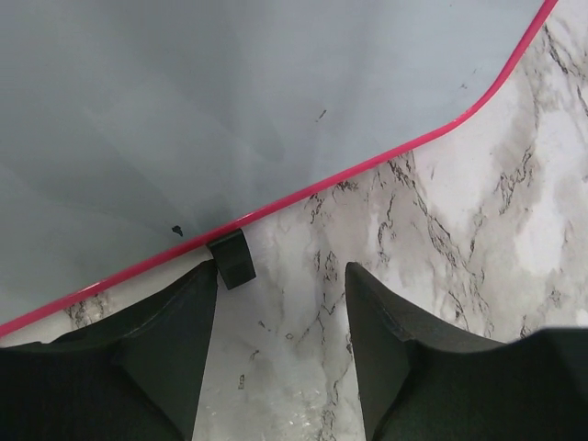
Tell me whether the spot at [491, 260] is closer to the camera than the spot at [279, 315]. Answer: no
From where this photo was taken, how far away is the spot at [512, 156], in centimeters? Round it. Say it as you would aloud. Answer: twenty centimetres
Distance between the spot at [279, 315] and the spot at [320, 420] please
Answer in centimeters. Round it. Say it as you would aloud. Answer: five centimetres
What is the direct line distance between the spot at [415, 259] and the spot at [76, 384], in centimeters? Round it. Say it as you would aloud. Answer: fifteen centimetres
Of the two, the spot at [76, 384] and the spot at [320, 420], which one is farther back? Answer: the spot at [320, 420]
